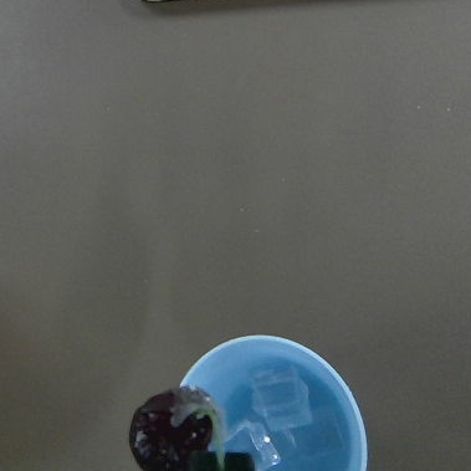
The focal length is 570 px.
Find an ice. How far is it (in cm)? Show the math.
Position in the image: (281, 395)
Opposite edges: (253, 401), (308, 394)
Apparent size = √((308 - 253)² + (401 - 394)²) = 55 px
Real size ≈ 2.6 cm
Depth = focal length × real size / apparent size = 570 × 2.6 / 55 = 26.9 cm
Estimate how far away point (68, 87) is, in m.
0.43
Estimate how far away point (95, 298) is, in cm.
35.4
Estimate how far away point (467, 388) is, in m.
0.28
